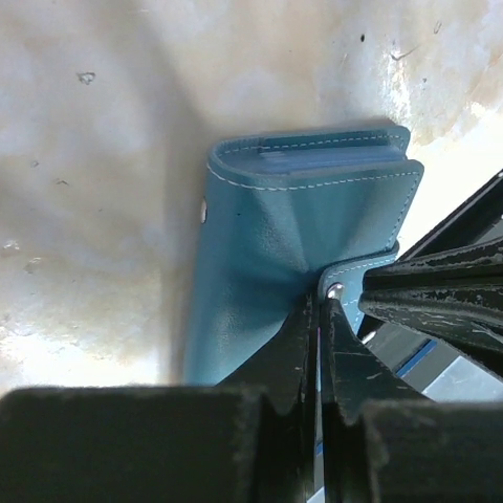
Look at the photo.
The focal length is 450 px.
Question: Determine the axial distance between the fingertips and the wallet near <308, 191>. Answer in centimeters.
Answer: 0.5 cm

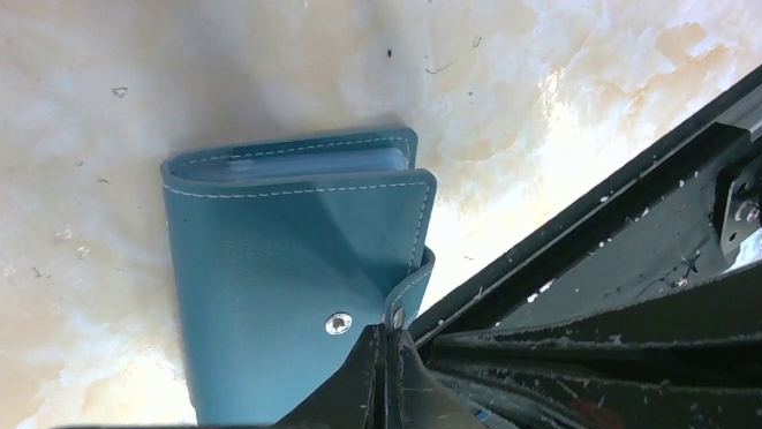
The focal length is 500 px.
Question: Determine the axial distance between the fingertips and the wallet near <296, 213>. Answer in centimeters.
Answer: 1.3 cm

